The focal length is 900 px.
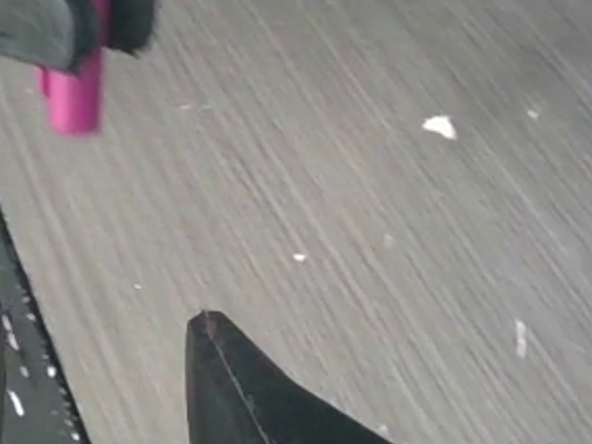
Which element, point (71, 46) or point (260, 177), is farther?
point (260, 177)

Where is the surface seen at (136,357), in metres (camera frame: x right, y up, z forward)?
(-0.063, -0.053, 0.348)

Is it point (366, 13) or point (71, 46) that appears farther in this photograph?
point (366, 13)

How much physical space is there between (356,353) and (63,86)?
0.500 feet

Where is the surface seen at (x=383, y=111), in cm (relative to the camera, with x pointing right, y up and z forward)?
(2.5, 3.5, 29.0)

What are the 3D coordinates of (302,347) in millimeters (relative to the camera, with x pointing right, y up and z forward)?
(1, -42, 304)

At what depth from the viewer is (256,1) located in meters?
0.323

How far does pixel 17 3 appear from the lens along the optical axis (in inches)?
6.42

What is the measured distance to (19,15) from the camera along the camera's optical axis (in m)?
0.164

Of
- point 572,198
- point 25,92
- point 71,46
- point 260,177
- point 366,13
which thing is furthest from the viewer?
point 25,92

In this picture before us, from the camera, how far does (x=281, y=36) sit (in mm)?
316

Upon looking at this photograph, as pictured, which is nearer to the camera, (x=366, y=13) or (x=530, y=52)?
(x=530, y=52)

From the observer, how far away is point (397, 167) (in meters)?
0.287

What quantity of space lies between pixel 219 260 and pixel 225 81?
0.214 feet

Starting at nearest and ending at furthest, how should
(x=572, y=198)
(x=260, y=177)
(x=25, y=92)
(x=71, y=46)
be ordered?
(x=71, y=46), (x=572, y=198), (x=260, y=177), (x=25, y=92)

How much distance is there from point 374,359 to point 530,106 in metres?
0.087

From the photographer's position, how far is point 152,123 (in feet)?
1.150

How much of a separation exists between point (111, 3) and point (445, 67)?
0.133 metres

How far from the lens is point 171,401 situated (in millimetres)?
336

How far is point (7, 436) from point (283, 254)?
0.174 meters

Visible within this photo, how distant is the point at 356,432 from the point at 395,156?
19.8 centimetres

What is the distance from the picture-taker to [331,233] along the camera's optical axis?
11.80 inches

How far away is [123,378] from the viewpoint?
35.2 cm
